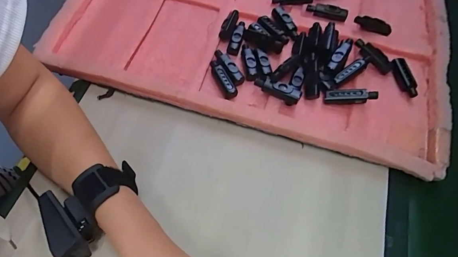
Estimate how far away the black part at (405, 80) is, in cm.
39.4
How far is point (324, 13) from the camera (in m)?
0.440
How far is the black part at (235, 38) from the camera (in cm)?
42.0
